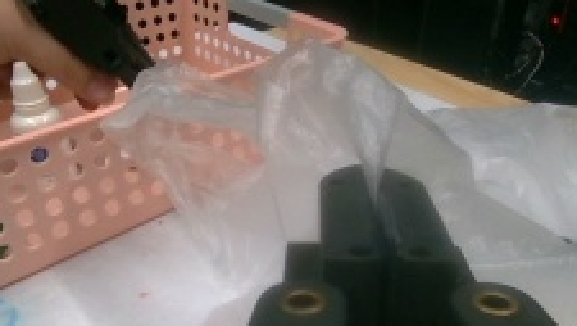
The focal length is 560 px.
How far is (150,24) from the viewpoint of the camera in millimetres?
516

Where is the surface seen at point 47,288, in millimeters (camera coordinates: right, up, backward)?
(-126, -66, -296)

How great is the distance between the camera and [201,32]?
1.738 ft

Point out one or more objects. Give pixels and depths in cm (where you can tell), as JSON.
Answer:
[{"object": "film", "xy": [291, 109]}, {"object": "small white dropper bottle", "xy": [29, 96], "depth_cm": 34.6}]

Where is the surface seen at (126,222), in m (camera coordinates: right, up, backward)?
(-0.093, -0.035, -0.328)

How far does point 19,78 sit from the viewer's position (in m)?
0.34

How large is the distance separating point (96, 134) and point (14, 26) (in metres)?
0.10

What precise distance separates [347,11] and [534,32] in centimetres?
78.4

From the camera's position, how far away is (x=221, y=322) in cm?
27.1

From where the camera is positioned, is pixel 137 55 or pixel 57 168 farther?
pixel 137 55

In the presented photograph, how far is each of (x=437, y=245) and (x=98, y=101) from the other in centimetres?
32.9

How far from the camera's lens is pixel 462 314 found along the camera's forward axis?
2.67 inches

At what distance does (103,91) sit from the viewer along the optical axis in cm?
36.9

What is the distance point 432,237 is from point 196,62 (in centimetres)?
48.8

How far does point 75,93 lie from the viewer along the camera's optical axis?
368mm

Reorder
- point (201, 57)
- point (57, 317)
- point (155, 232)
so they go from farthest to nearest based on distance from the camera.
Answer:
point (201, 57) → point (155, 232) → point (57, 317)

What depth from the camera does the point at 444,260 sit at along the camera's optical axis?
77 millimetres
